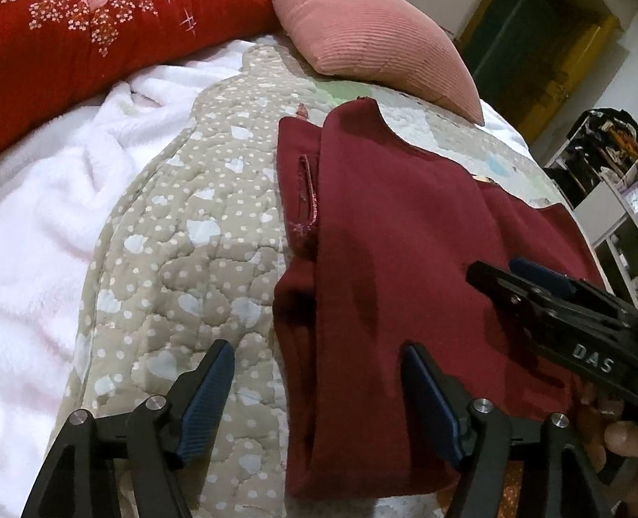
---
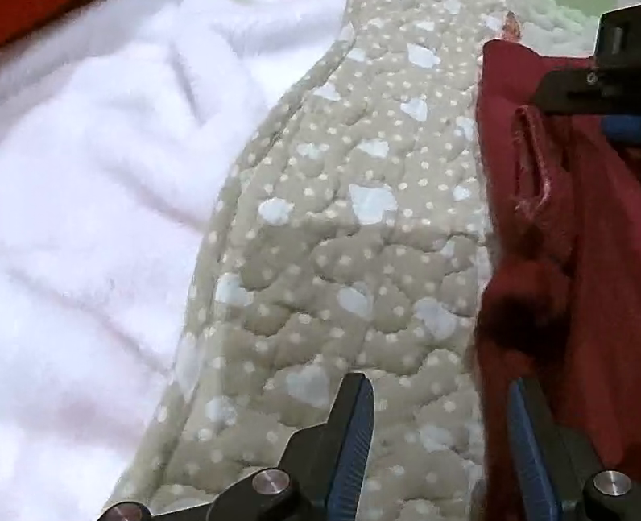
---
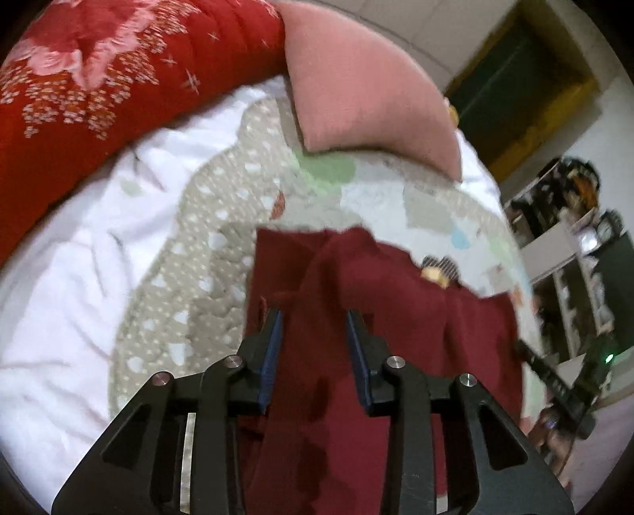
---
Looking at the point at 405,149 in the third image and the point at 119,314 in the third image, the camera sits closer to the point at 119,314 in the third image.
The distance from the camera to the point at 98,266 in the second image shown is 15.2 cm.
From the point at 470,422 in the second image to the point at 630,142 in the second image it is 13.1 cm.
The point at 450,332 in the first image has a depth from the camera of 12.5 cm.
